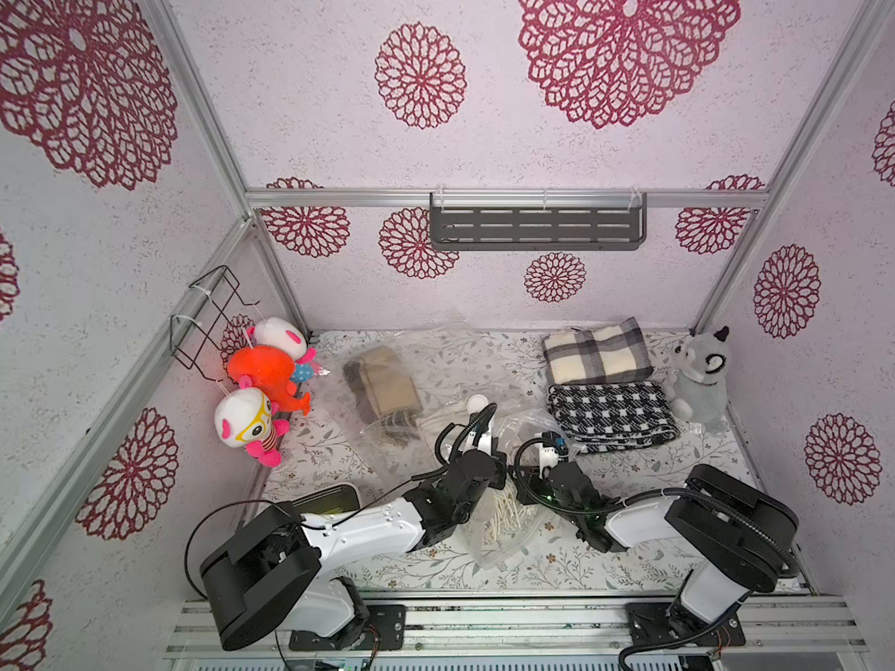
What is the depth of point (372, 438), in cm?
99.8
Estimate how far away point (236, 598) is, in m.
0.430
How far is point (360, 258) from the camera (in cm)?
108.3
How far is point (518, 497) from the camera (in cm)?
81.1
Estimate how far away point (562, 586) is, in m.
0.804
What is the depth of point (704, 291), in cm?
117.1
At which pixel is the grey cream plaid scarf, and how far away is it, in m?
(618, 351), 1.099 m
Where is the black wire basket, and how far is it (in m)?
(197, 329), 0.766 m
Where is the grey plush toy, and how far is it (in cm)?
(695, 384), 96.2 cm
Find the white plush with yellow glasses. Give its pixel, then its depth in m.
(245, 418), 0.814 m
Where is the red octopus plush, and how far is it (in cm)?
(272, 373), 91.0 cm
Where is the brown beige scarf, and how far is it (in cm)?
(378, 381), 105.5 cm
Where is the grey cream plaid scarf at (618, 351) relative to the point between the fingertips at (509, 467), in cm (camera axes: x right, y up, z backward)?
30.0, 26.1, -19.9
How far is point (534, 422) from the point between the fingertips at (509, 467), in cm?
14.3
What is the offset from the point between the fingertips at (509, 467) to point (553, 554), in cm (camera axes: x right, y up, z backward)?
8.6, -16.3, 5.8
